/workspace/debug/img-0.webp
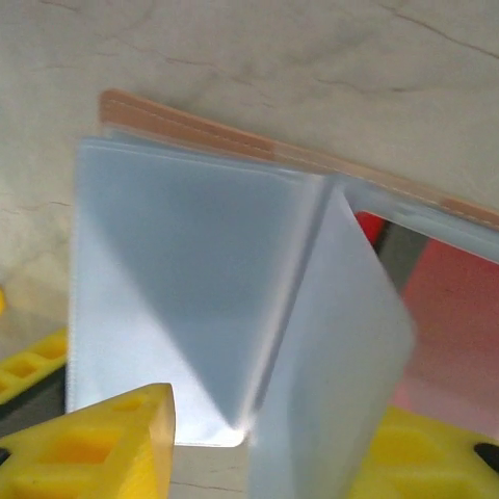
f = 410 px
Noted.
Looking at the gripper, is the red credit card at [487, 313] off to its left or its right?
Right
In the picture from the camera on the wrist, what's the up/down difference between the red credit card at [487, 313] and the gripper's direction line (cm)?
Up 1.7 cm
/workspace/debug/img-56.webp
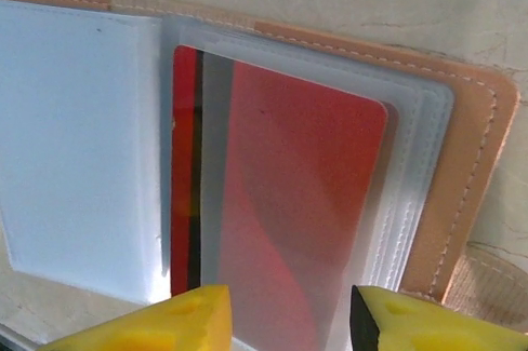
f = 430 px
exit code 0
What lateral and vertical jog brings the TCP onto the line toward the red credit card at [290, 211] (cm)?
Left 0.0 cm and up 1.2 cm
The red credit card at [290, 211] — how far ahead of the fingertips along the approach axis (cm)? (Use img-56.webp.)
2.0 cm
